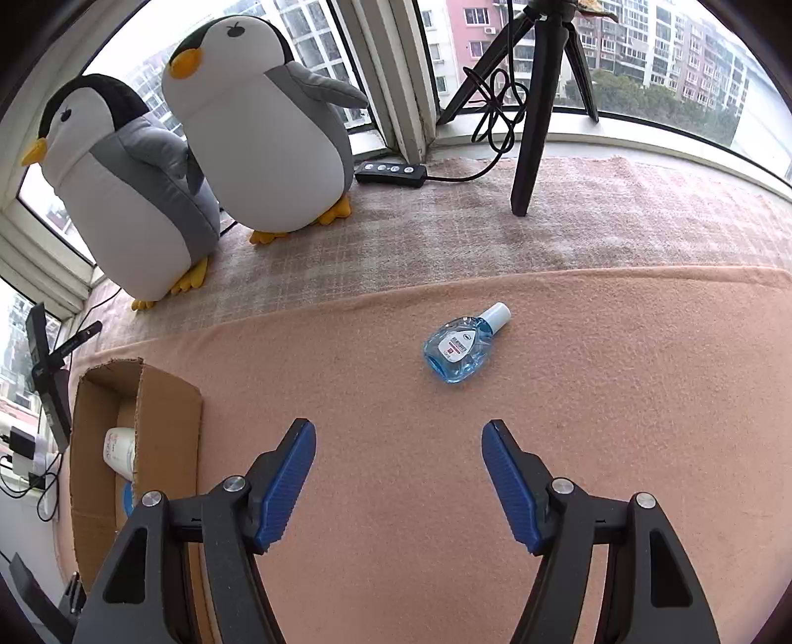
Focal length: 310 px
**Question:** Within the frame, could more equal-width items be lined up side by side to the left of the cardboard box seen at (174, 468) than to its right?
**Answer:** no

**Question:** If the gripper always grabs whichever remaining object is closest to the camera, would it grab the black remote-like controller earlier than the blue eye-drop bottle seen at (460, 345)?
**Answer:** no

**Question:** In 'the black remote-like controller is ___ the camera than the blue eye-drop bottle seen at (460, 345)', which phrase, closer to or farther from, would make the sentence wrong?
**Answer:** closer to

